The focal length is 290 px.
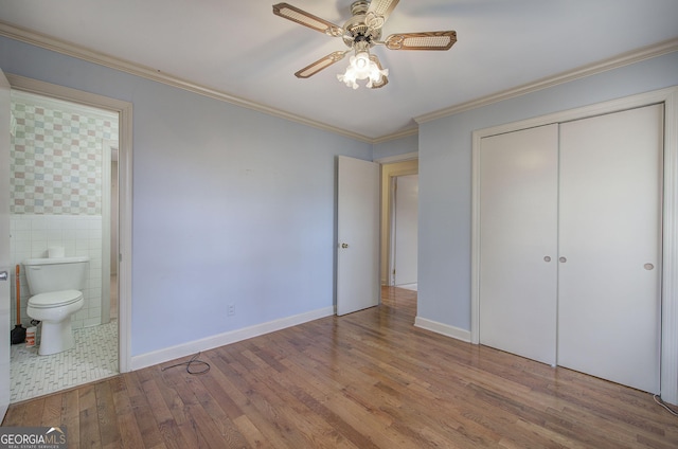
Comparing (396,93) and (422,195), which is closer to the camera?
(396,93)

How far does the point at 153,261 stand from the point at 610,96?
12.5ft

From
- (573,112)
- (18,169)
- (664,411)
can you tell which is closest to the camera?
(664,411)

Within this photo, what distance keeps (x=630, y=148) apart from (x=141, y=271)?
3.86m

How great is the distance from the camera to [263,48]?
2.05 m

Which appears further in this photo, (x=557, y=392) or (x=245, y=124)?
(x=245, y=124)

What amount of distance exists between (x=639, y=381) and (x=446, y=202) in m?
1.98

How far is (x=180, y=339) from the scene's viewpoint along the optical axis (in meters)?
2.56

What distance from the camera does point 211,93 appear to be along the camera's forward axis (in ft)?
8.82

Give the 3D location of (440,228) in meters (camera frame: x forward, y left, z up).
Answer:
(3.17, -1.10, -0.04)

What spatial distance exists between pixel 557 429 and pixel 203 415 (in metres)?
2.14

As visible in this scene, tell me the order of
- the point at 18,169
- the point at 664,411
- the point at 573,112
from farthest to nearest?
the point at 18,169 → the point at 573,112 → the point at 664,411

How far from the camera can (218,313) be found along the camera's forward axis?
110 inches

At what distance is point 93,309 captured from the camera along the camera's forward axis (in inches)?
128

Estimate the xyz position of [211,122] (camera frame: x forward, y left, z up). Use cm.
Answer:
(272, 120, 96)

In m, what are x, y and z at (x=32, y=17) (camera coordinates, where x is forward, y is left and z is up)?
(1.76, 1.86, 1.25)

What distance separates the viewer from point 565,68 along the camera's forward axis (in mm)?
2268

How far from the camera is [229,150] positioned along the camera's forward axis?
9.32 feet

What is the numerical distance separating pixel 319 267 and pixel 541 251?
2.32 meters

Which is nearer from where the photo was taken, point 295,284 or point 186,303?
point 186,303

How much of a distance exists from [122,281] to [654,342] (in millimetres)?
3921

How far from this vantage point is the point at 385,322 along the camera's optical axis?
3.51m

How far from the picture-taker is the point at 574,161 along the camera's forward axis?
236cm
